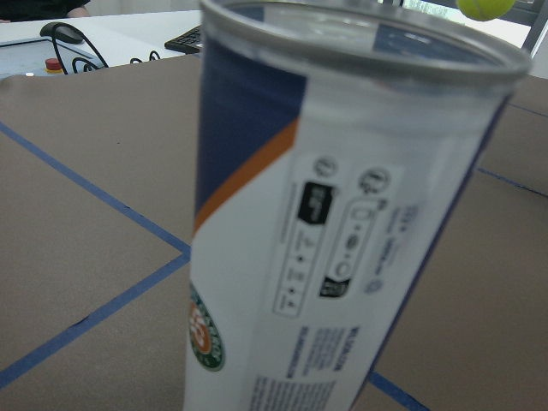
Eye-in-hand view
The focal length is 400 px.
In camera coordinates, the point at column 271, row 138 has a depth of 78 mm.
From where the picture was taken, the point at column 36, row 345 is about 238 mm away.
The depth of the point at column 266, row 184 is 84 mm.
From the viewpoint of this photo, the point at column 342, row 286 is 95 mm away.
